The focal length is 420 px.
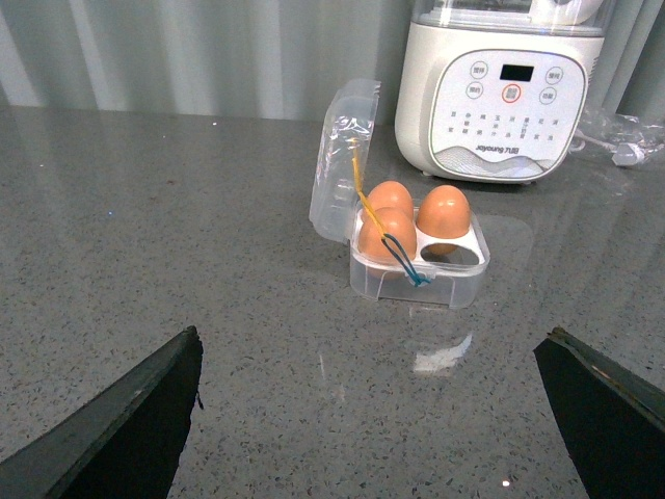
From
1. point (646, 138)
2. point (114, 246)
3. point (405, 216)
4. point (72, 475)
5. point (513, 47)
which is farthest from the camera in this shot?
point (646, 138)

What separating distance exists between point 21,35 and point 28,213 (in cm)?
46.2

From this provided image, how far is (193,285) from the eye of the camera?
31.0 centimetres

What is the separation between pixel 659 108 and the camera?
0.645 m

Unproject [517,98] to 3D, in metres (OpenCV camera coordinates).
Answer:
(0.188, -0.159, 0.416)

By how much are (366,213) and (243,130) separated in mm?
424

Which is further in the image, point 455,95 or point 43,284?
point 455,95

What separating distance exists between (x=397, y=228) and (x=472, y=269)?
2.34 inches

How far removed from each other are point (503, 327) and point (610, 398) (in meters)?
0.219

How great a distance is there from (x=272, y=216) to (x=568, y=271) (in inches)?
10.68

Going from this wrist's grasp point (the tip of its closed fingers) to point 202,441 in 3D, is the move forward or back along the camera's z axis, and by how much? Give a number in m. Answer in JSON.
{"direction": "forward", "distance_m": 0.103}

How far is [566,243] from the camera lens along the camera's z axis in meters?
0.393

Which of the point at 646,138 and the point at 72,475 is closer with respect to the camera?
the point at 72,475

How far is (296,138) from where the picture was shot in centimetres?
63.1

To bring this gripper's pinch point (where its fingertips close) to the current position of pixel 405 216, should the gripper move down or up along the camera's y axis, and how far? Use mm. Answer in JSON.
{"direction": "up", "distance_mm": 49}

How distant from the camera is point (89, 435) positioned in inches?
2.57

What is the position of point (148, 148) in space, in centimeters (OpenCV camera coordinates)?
(-25.4, -14.9, 56.9)

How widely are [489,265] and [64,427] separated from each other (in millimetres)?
338

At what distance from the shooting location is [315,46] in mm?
660

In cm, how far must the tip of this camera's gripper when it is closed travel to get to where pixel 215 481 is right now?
13.5

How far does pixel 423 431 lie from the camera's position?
21.5 centimetres

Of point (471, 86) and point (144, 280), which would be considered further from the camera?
point (471, 86)

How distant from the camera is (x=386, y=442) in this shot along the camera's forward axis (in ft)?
0.684

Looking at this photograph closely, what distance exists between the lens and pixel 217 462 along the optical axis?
0.196 m

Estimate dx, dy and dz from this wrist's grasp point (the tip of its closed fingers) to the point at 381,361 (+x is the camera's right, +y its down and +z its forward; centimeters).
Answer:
(2.2, 4.3, 15.3)

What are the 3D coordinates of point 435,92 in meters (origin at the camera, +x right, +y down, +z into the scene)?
(0.107, -0.169, 0.425)

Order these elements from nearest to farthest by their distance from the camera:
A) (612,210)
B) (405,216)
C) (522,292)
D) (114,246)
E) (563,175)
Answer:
(405,216) < (522,292) < (114,246) < (612,210) < (563,175)
